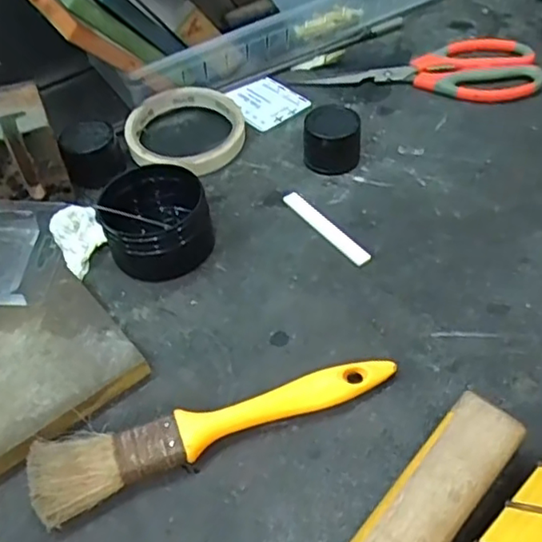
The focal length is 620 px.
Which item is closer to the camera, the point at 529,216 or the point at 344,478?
the point at 344,478

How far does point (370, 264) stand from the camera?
39.5 centimetres

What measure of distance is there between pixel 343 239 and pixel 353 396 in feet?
0.39

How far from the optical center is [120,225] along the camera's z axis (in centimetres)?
39.5

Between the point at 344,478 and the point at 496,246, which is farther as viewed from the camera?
the point at 496,246

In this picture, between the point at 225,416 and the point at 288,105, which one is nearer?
the point at 225,416

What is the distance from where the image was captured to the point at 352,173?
0.46 m

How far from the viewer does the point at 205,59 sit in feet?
1.71

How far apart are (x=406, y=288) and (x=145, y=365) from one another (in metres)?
0.16

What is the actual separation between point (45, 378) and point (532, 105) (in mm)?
413

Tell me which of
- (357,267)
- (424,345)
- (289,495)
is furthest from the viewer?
(357,267)

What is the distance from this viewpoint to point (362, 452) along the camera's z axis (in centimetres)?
31.3

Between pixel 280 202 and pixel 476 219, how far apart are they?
134 mm

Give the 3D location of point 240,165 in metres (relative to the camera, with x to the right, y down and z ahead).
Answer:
(-0.023, -0.080, 0.475)

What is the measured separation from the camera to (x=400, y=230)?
0.41 meters

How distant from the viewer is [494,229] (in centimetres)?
41.3

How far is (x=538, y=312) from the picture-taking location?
36.0 cm

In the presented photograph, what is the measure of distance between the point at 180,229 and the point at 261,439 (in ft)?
0.50

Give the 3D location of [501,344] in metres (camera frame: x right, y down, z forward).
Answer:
(0.130, 0.042, 0.348)

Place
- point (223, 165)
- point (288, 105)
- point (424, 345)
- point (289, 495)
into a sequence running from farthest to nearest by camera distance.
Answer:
point (288, 105)
point (223, 165)
point (424, 345)
point (289, 495)

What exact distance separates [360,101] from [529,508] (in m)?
0.36

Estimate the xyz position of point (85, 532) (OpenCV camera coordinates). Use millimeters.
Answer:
(-89, 126, 296)

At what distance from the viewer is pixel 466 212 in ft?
1.39
